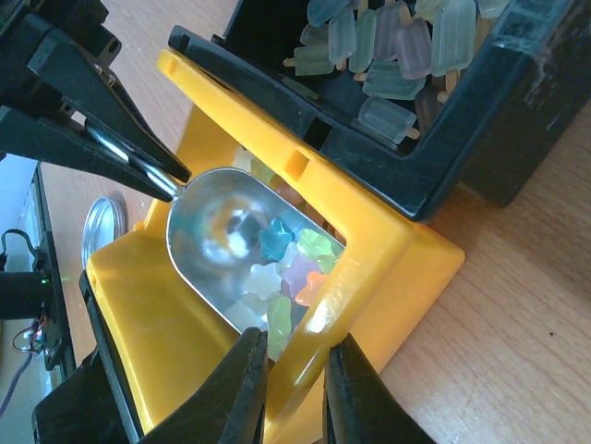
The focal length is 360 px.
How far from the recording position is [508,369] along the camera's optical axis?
0.124m

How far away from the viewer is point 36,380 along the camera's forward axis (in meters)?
0.507

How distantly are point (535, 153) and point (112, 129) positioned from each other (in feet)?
0.548

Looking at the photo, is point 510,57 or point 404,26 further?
point 404,26

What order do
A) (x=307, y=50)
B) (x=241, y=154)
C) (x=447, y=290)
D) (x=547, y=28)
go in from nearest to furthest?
(x=547, y=28) → (x=447, y=290) → (x=307, y=50) → (x=241, y=154)

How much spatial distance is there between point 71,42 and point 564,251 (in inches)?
7.96

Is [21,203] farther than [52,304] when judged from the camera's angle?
Yes

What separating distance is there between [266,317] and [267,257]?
0.093ft

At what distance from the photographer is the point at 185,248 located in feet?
0.585

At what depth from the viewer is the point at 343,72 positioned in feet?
0.596

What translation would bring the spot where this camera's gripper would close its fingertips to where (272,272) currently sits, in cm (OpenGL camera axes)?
(-1.2, 1.0, -7.5)

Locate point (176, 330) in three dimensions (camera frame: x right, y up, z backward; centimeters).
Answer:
(-5.6, -5.1, -17.0)

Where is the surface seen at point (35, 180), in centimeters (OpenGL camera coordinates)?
(-46.9, 7.3, -64.4)

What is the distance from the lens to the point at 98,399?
24.3cm

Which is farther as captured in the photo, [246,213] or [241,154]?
[241,154]

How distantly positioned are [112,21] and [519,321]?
21.41 inches

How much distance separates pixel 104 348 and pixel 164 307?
3.1 cm

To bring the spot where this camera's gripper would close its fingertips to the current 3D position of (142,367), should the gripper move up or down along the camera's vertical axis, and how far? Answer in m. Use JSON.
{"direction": "down", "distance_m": 0.025}

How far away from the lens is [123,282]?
18.2cm

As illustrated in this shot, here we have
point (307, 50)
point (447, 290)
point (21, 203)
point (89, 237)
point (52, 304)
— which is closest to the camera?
point (447, 290)

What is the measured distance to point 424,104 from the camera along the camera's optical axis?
0.146m

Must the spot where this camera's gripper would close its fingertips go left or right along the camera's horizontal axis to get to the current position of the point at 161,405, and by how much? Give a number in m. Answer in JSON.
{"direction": "left", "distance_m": 0.052}

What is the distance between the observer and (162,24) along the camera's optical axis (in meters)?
0.352

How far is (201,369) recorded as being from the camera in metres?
0.157

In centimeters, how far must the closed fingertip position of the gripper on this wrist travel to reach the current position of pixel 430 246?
5.0

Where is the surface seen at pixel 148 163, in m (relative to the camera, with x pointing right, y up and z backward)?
(-0.073, 0.028, -0.177)

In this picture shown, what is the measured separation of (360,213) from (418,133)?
0.281 ft
